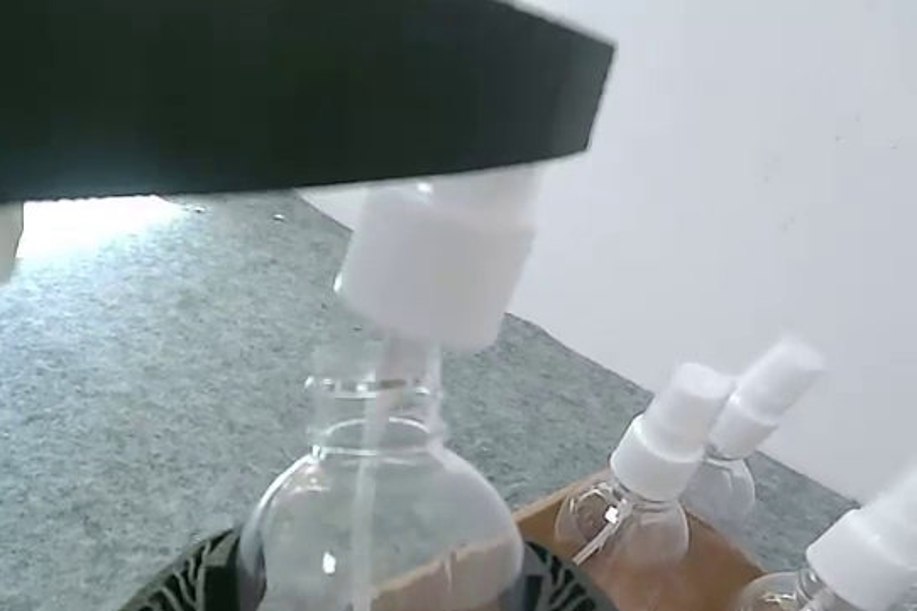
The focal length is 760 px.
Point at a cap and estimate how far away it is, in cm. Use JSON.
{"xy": [655, 459], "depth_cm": 23.4}
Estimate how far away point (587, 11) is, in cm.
46.9
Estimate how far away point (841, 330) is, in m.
0.43
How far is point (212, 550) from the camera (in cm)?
12.1
